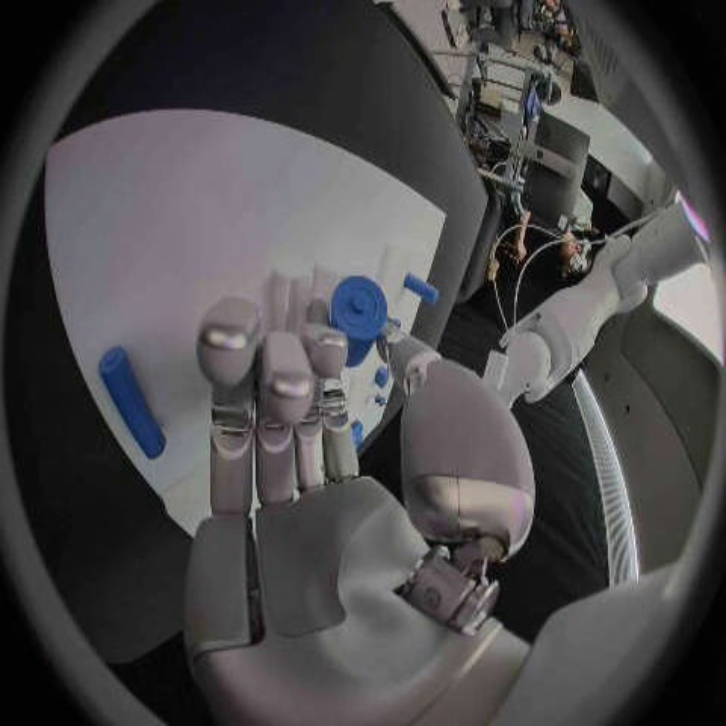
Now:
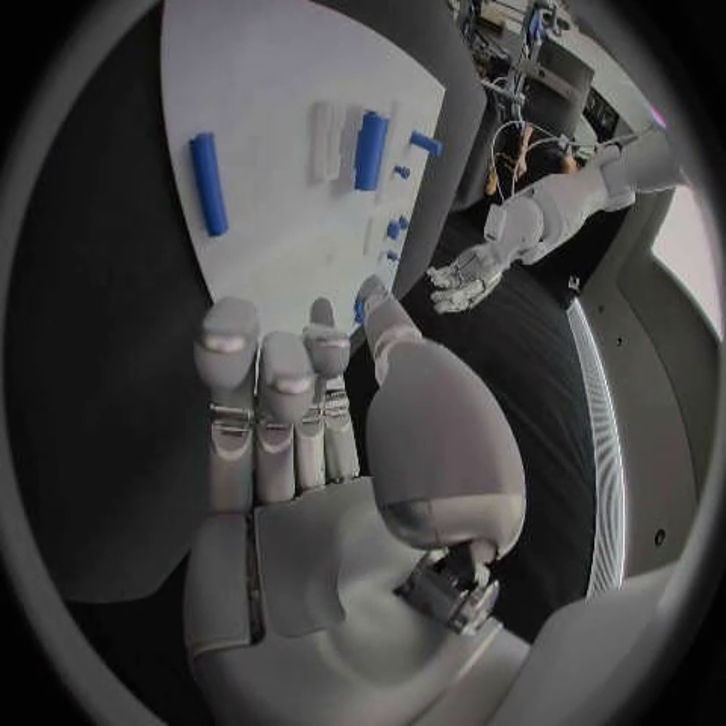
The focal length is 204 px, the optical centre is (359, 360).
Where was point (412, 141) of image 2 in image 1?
[405, 285]
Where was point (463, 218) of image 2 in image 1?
[466, 306]
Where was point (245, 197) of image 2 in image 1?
[183, 426]
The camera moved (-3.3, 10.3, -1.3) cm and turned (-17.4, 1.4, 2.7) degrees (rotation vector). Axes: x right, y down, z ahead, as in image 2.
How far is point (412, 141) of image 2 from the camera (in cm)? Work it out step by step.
Match in image 1: (405, 285)
Lens distortion: too large to triangulate
Depth by eye ≈ 22.0 cm
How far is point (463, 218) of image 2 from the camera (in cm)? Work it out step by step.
Match in image 1: (466, 306)
Lens distortion: too large to triangulate
Depth by eye ≈ 227.2 cm
